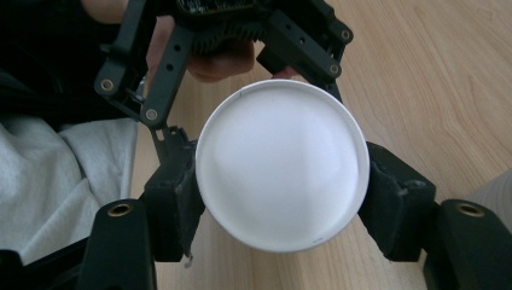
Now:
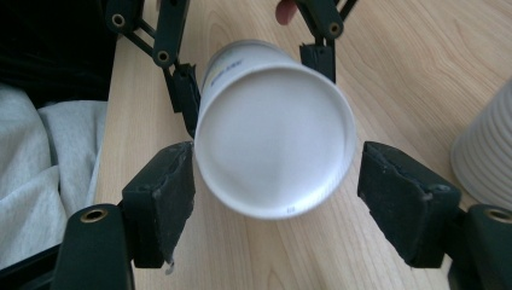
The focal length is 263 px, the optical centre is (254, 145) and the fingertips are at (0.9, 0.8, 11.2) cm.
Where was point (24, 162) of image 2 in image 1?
[63, 177]
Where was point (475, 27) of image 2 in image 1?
[488, 86]
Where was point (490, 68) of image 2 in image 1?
[495, 135]
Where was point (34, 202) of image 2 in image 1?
[81, 209]
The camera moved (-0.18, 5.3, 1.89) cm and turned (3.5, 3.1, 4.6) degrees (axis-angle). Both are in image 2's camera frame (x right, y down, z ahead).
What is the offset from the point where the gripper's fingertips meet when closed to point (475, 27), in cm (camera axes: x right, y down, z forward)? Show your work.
Same point in image 1: (488, 86)
Lens distortion: small
Corrected for the turn = (488, 86) rotated by (-3.5, -3.1, -4.6) degrees = (456, 88)
Parallax in y = 88 - 27 = 61 px
Pixels from centre = 88 - 145 = -57 px
Depth = (focal length * move down - pixels from centre * move ahead) / parallax = (263 * 5.3 - (-57) * 1.89) / 61 = (1393.9 - (-107.73)) / 61 = 1501.63 / 61 = 24.6 cm
Right of the camera ≈ 20.8 cm
Down from the camera ≈ -11.2 cm
Offset = (right, down, depth) - fingertips = (20.8, -11.2, 24.6) - (0.9, 0.8, 11.2) = (19.9, -12.0, 13.4) cm
If I closed now, would that point be between the fingertips? no
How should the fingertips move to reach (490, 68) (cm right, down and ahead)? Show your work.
Same point in image 1: (495, 135)
Lens distortion: small
Corrected for the turn = (495, 135) rotated by (-3.5, -3.1, -4.6) degrees = (469, 133)
Parallax in y = 133 - 68 = 65 px
Pixels from centre = 133 - 145 = -12 px
Depth = (focal length * move down - pixels from centre * move ahead) / parallax = (263 * 5.3 - (-12) * 1.89) / 65 = (1393.9 - (-22.68)) / 65 = 1416.58 / 65 = 21.8 cm
Right of the camera ≈ 19.8 cm
Down from the camera ≈ -6.4 cm
Offset = (right, down, depth) - fingertips = (19.8, -6.4, 21.8) - (0.9, 0.8, 11.2) = (18.9, -7.2, 10.6) cm
If I closed now, would that point be between the fingertips? no
